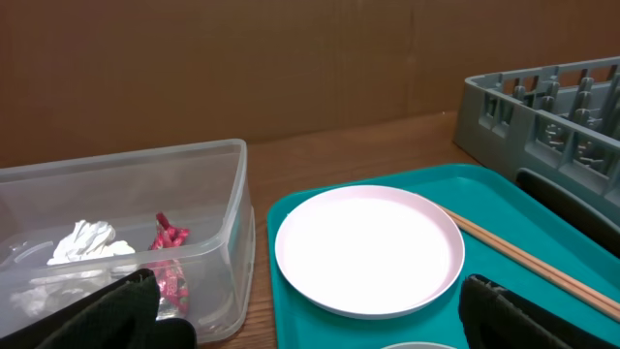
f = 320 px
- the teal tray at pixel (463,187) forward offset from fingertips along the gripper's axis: 30 centimeters
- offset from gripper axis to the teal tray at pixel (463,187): right 20 centimeters, down 13 centimeters
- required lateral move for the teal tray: right
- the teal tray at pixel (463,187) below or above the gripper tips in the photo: above
